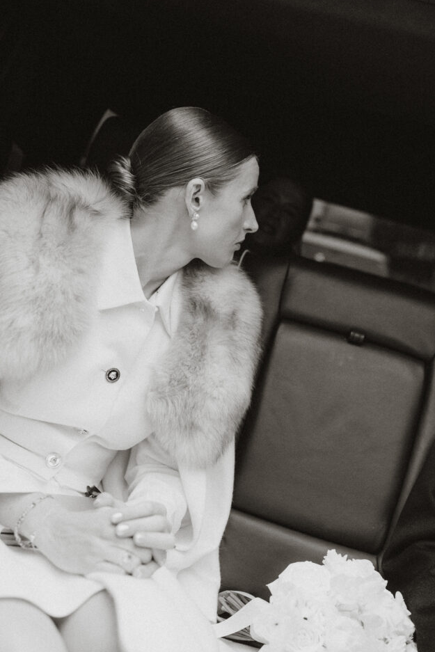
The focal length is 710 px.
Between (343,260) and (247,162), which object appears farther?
(343,260)

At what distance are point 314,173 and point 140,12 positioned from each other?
0.71 meters

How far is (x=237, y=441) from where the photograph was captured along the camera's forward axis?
1.82 meters

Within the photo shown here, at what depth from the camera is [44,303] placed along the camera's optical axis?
1.34m

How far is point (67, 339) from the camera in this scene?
1.36 m

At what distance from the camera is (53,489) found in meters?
1.43

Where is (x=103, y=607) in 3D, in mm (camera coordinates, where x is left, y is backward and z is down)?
(193, -1187, 475)

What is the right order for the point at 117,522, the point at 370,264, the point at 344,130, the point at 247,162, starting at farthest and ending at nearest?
the point at 370,264 → the point at 344,130 → the point at 247,162 → the point at 117,522

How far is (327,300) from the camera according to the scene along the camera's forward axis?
6.08 ft

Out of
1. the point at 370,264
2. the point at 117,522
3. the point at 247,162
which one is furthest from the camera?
the point at 370,264

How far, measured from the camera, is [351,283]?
1860 millimetres

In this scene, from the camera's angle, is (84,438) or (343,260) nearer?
(84,438)

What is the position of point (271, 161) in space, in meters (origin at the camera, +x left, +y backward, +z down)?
(-0.16, -2.17, -0.50)

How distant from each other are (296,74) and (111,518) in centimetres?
120

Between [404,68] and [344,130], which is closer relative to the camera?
[404,68]

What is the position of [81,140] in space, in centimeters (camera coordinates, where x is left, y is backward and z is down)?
(42, -217, -57)

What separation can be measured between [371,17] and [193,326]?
0.72 meters

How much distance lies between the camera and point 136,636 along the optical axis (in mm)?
1125

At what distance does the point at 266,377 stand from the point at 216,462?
378 millimetres

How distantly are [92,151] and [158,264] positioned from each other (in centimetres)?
63

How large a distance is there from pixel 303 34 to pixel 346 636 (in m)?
1.23

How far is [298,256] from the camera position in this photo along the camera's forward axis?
192 centimetres

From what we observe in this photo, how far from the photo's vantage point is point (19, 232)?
137 cm
